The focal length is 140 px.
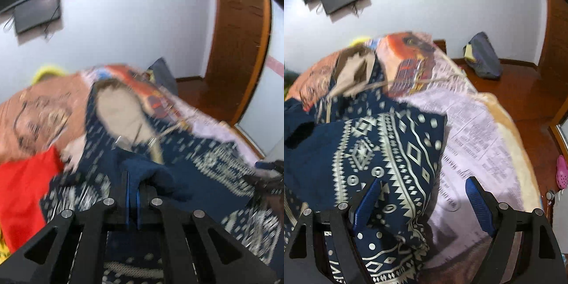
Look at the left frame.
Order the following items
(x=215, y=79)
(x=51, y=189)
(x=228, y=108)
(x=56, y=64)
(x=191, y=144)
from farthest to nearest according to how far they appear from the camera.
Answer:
(x=215, y=79)
(x=228, y=108)
(x=56, y=64)
(x=191, y=144)
(x=51, y=189)

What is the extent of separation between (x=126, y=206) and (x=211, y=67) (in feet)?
7.119

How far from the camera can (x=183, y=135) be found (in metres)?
0.306

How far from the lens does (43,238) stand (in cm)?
4.1

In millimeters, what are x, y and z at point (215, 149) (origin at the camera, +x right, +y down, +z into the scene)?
(169, 17, 279)

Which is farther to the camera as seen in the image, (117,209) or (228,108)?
(228,108)

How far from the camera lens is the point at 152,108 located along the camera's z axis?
1.492ft

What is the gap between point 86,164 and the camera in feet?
0.727

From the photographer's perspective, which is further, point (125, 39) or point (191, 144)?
point (125, 39)

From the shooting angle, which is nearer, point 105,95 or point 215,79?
point 105,95

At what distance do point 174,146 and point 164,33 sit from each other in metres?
1.473

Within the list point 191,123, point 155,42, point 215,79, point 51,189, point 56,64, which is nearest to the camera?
point 51,189

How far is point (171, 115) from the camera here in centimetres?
44.7

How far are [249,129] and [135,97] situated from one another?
1172 mm

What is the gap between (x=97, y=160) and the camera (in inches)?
9.67

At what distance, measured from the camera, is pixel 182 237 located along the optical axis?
0.049 m

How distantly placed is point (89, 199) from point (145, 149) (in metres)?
0.136

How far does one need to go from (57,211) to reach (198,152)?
305 millimetres

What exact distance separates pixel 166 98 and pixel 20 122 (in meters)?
0.539

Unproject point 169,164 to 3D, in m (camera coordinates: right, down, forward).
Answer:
(0.055, 0.043, 0.259)

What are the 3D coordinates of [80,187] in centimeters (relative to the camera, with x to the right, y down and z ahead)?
(-10.5, 7.9, 20.7)

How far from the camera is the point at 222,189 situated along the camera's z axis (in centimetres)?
20.5

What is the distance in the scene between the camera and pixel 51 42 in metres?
0.687
